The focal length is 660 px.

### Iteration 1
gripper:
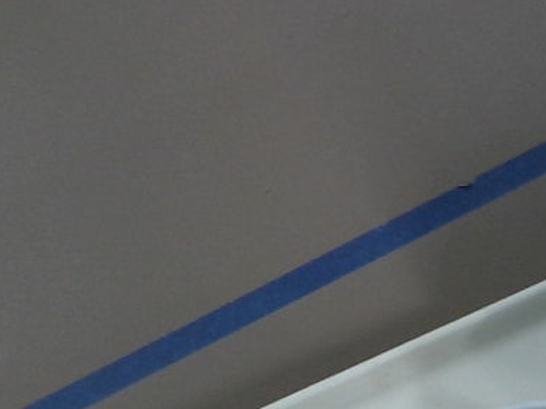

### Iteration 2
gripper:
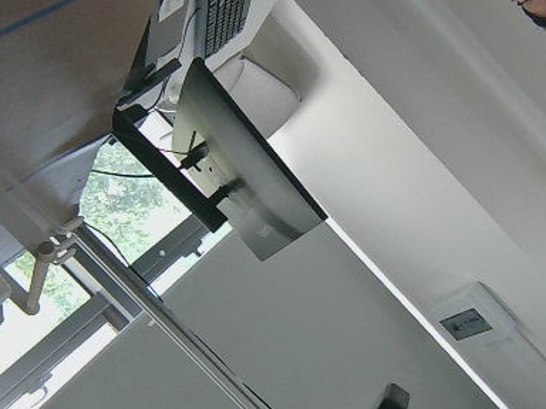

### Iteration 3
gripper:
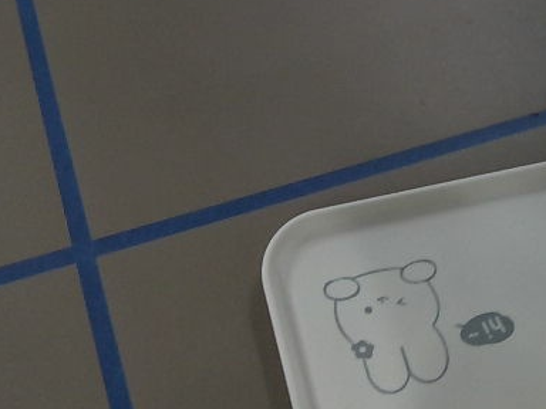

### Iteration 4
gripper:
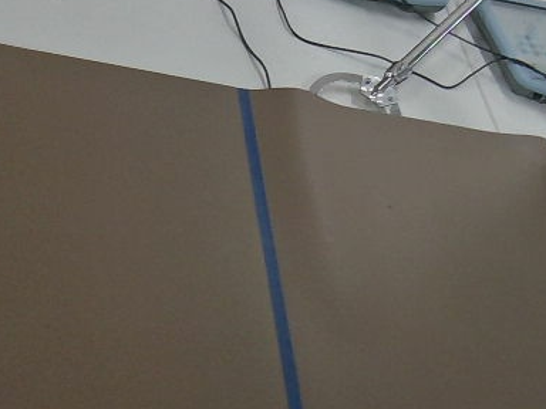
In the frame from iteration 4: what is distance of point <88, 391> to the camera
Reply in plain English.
Seen from the camera, point <88, 391> lies at a depth of 411 millimeters.
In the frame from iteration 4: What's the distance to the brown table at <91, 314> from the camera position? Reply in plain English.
Measured from the camera, the brown table at <91, 314> is 440 millimeters away.
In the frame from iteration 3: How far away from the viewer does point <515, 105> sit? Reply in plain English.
From where the picture was taken, point <515, 105> is about 383 millimeters away.
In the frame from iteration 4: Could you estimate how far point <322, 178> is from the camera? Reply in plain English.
The image puts point <322, 178> at a depth of 611 millimeters.
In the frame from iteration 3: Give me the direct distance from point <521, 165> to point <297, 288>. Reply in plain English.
Measured in 3D, the distance from point <521, 165> to point <297, 288> is 147 millimeters.
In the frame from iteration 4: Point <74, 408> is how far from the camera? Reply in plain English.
From where the picture was taken, point <74, 408> is about 401 millimeters away.
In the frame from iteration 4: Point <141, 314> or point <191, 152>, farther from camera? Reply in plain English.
As for point <141, 314> and point <191, 152>, the farther away is point <191, 152>.
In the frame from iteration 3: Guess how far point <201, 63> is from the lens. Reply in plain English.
Point <201, 63> lies at roughly 401 millimeters from the camera.
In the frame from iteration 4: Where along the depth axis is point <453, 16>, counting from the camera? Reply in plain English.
By my estimate, point <453, 16> is 894 millimeters from the camera.
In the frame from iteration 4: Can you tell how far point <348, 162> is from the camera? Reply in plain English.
From where the picture was taken, point <348, 162> is about 638 millimeters away.
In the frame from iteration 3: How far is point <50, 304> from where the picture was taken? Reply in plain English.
From where the picture was taken, point <50, 304> is about 336 millimeters away.
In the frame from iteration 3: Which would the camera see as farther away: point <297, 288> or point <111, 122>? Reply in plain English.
Between point <297, 288> and point <111, 122>, the object deeper in the scene is point <111, 122>.
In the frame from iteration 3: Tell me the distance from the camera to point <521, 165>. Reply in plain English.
From the lens, point <521, 165> is about 365 millimeters away.
